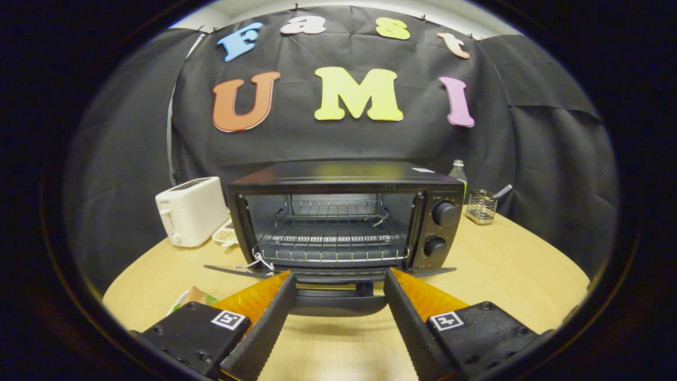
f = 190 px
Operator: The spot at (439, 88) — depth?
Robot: In camera coordinates, the spot at (439, 88) has a depth of 0.645 m.
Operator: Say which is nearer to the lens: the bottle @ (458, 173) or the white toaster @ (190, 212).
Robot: Looking at the bottle @ (458, 173) and the white toaster @ (190, 212), the camera sits closer to the white toaster.
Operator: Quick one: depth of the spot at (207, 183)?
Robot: The spot at (207, 183) sits 0.411 m from the camera.
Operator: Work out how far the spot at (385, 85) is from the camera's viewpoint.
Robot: From the lens, the spot at (385, 85) is about 0.653 m away.
